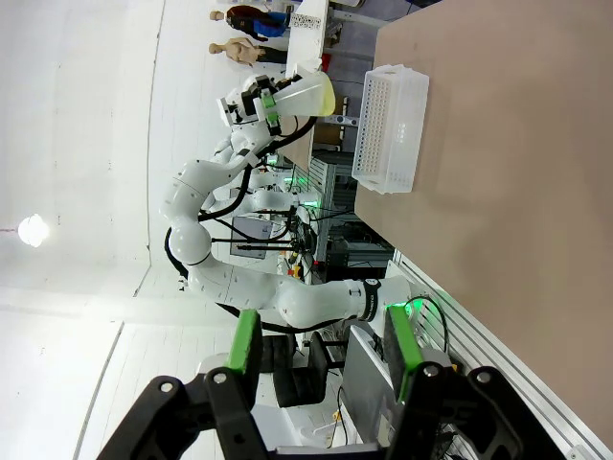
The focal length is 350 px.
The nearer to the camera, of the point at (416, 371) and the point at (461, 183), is the point at (416, 371).
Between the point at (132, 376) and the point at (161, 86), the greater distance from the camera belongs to the point at (161, 86).
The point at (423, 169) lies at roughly 0.72 metres from the camera.
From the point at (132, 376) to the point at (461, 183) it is 3.43 metres.
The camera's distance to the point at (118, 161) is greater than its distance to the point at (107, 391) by 1.82 metres.
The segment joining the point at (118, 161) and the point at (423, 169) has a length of 4.90 metres.
